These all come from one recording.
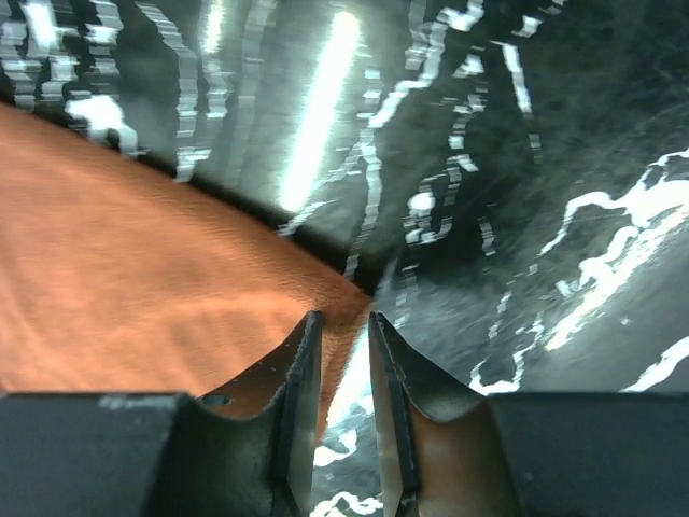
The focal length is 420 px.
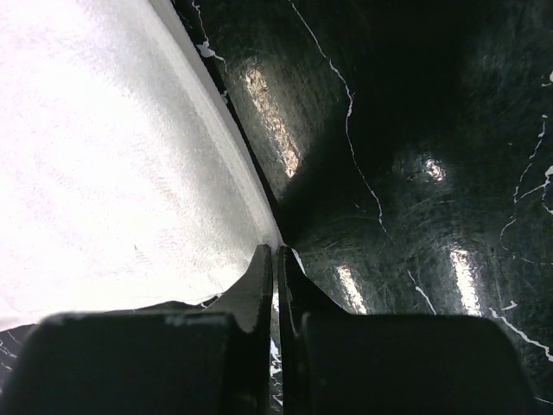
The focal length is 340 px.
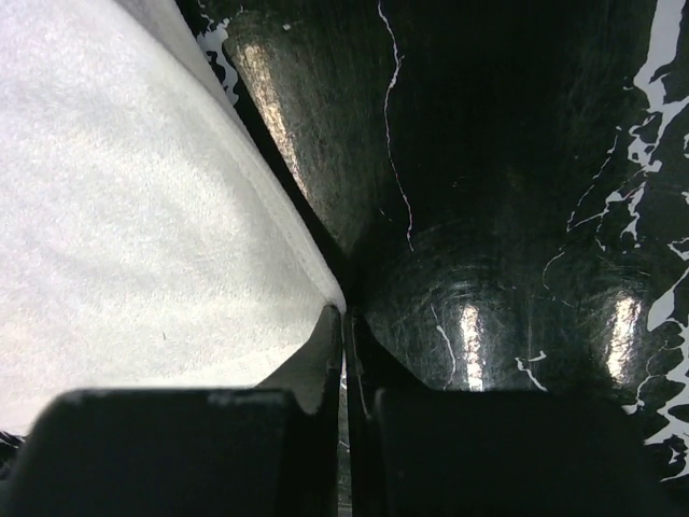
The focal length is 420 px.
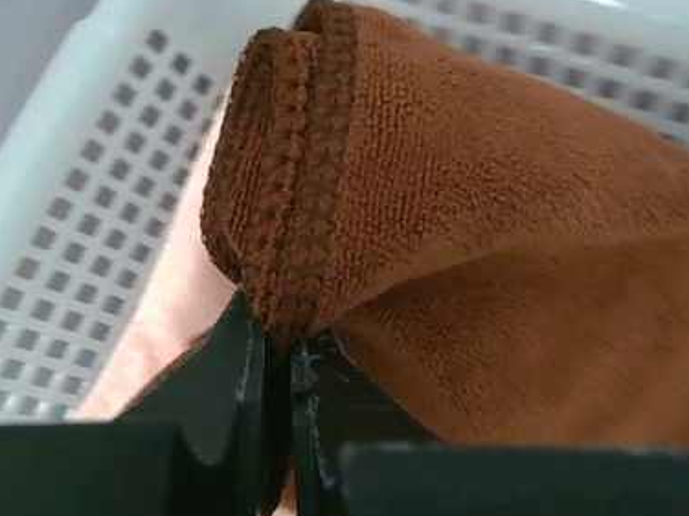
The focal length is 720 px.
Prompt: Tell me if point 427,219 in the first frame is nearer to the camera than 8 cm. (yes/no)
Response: No

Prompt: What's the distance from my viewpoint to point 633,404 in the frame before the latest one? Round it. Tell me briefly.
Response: I'd say 16 cm.

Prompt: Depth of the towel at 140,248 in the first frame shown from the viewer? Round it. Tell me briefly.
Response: Around 19 cm.

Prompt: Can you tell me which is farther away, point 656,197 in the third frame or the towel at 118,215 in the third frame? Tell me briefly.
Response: The towel at 118,215 in the third frame, by depth.

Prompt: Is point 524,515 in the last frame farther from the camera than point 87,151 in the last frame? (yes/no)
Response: No

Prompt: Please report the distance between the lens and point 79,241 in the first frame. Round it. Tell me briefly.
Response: 20 cm from the camera.

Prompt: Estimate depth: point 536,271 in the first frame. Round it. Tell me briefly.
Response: About 13 cm from the camera.

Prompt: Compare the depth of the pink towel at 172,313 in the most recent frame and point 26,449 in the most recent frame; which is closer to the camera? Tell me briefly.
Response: Point 26,449 in the most recent frame is the nearer one.

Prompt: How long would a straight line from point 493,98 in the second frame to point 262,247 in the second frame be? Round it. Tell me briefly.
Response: roughly 10 cm

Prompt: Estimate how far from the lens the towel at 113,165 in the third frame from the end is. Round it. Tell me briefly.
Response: 15 cm.

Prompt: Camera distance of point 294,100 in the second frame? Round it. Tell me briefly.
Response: Its depth is about 12 cm.

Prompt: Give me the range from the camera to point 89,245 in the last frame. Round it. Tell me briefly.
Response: It's 23 cm away.

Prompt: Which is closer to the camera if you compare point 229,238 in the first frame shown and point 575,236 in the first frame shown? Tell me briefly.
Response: Pretty sure it's point 575,236 in the first frame shown.

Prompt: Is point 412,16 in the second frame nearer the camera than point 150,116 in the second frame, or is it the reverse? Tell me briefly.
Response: Closer: point 412,16 in the second frame

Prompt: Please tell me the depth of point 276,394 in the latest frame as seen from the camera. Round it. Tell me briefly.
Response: 10 cm or so.

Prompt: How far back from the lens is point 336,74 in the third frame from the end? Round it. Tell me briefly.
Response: Point 336,74 in the third frame from the end sits about 11 cm away.

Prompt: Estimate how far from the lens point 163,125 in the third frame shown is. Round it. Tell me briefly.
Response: Roughly 12 cm from the viewpoint.

